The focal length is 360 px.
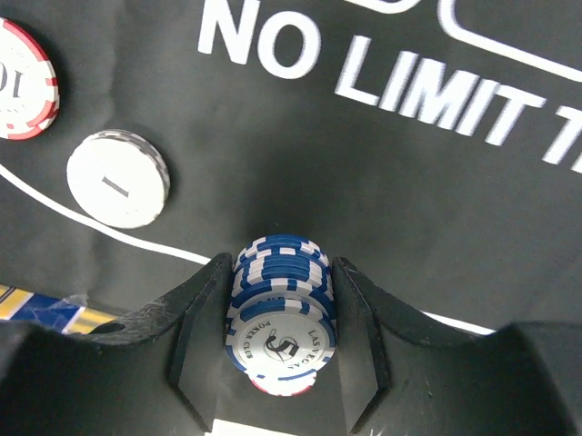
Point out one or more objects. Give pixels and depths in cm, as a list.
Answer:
- red-edged chip (23,82): 13.0 cm
- white chip (119,178): 14.3 cm

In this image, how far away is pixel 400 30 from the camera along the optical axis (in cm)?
12.6

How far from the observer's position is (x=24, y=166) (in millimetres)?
157

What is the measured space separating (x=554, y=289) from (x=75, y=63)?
0.788 ft

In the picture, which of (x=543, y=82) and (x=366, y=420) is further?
(x=543, y=82)

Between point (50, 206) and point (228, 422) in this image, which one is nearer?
point (50, 206)

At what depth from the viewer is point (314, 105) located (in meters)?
0.140

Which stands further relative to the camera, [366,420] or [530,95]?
[530,95]

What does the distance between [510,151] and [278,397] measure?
192mm

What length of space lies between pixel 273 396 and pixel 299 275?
14.4 cm

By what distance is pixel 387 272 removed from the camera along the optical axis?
0.177 meters

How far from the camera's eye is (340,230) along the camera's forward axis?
0.167 metres

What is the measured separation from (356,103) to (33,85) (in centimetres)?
12.1

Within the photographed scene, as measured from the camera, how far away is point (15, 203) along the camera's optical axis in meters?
0.166

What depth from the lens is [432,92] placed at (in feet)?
0.447

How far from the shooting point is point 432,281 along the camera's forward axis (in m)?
0.179

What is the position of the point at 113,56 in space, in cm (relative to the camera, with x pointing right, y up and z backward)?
(-6.6, 6.0, -13.4)

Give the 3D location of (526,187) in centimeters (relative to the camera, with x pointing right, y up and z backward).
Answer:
(10.3, 1.3, -15.4)
